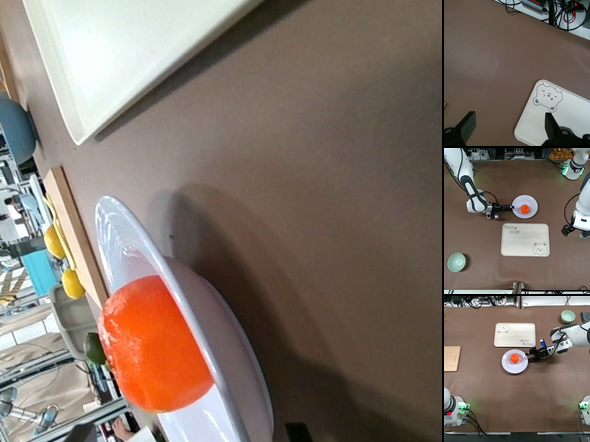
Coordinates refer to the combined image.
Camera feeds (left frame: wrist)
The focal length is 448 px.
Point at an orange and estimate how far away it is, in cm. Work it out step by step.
Position in the image: (150, 344)
Edge pixels: (121, 289), (180, 408)
Size in pixels = √((180 − 121)² + (408 − 289)²) = 133 px
Physical size ≈ 6.7 cm
Depth = focal length × physical size / size in pixels = 448 × 6.7 / 133 = 22.6 cm
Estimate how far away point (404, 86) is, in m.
0.087
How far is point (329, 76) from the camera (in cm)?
10.5
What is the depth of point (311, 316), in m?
0.152
